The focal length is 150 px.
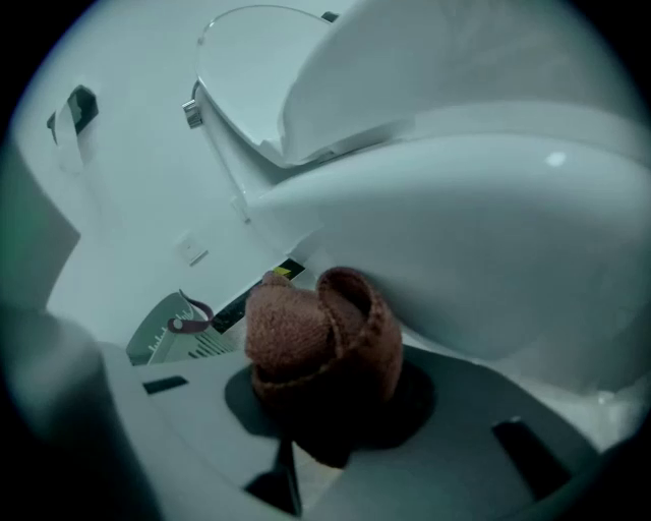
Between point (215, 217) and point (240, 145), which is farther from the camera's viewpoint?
point (215, 217)

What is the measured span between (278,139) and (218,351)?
44.0 cm

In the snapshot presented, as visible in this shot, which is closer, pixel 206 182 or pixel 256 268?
pixel 206 182

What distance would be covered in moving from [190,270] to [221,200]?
0.888 feet

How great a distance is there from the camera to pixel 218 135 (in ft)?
0.48

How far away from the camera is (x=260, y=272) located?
0.60 m

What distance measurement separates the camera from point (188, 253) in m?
0.42

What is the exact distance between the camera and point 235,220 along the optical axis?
0.48m

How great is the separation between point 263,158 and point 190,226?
1.461 ft

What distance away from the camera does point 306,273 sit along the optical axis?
2.210 feet

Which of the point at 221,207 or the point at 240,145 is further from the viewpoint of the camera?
the point at 221,207

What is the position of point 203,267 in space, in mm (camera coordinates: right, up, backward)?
(-460, -28, -464)

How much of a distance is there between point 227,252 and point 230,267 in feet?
0.19

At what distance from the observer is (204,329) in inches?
9.98

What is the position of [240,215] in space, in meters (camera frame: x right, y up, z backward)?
(-0.318, 0.155, -0.484)

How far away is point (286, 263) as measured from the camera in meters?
0.65

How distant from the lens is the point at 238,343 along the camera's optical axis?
48.9 cm
